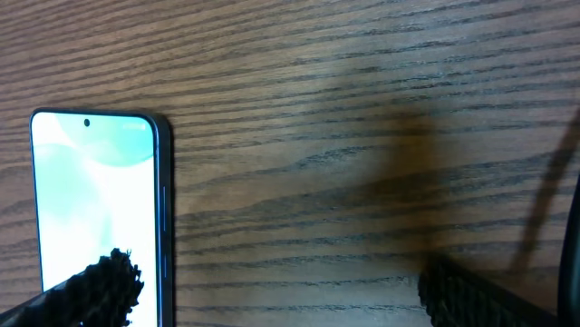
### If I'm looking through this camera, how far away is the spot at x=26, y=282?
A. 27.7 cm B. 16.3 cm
B

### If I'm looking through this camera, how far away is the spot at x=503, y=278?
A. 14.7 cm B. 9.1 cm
B

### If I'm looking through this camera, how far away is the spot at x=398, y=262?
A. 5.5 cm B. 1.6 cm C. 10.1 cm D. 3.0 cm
C

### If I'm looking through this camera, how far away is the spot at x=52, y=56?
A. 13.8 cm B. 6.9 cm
A

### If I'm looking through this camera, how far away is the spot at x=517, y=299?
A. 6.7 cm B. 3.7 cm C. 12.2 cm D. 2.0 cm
A

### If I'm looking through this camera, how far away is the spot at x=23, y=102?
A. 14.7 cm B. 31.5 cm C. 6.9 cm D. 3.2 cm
A

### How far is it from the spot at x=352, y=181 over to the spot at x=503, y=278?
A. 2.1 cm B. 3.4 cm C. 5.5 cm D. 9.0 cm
C

